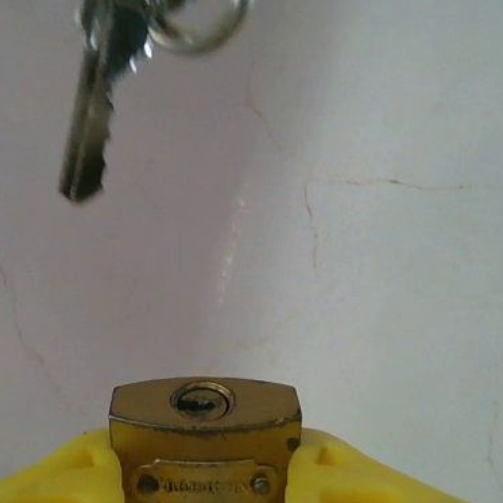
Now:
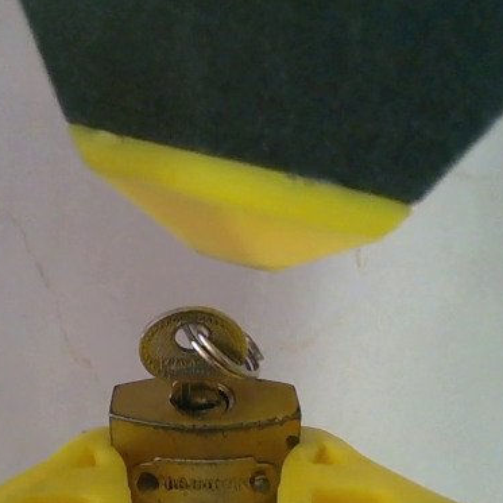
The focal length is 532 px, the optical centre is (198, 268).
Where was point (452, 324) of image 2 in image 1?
[400, 322]
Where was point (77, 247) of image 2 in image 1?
[39, 244]
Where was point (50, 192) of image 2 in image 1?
[16, 189]
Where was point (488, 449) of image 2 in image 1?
[430, 441]
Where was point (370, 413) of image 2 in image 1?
[320, 407]
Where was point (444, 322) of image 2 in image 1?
[392, 320]
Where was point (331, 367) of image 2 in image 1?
[284, 363]
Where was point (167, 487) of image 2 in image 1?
on the gripper
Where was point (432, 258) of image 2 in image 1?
[383, 260]
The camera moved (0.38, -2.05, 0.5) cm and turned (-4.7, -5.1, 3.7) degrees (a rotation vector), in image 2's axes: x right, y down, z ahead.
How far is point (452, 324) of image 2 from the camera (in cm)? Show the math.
Same point in image 1: (400, 322)
Lens distortion: small
With the camera's turn undone = (400, 322) rotated by (4.7, 5.1, -3.7) degrees = (457, 264)
Disparity in y = 264 - 324 = -60 px
Pixels from centre = 264 - 268 = -4 px
Depth = (focal length · move down - pixels from centre · move ahead) / disparity = (532 · (-2.05) - (-4) · 0.5) / (-60) = (-1090.6 - (-2)) / (-60) = -1088.6 / (-60) = 18.1 cm
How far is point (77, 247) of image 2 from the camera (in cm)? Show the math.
Same point in image 1: (39, 244)
Lens distortion: small
With the camera's turn undone = (39, 244) rotated by (4.7, 5.1, -3.7) degrees = (86, 210)
Disparity in y = 210 - 247 = -37 px
Pixels from centre = 210 - 268 = -58 px
Depth = (focal length · move down - pixels from centre · move ahead) / disparity = (532 · (-2.05) - (-58) · 0.5) / (-37) = (-1090.6 - (-29)) / (-37) = -1061.6 / (-37) = 28.7 cm
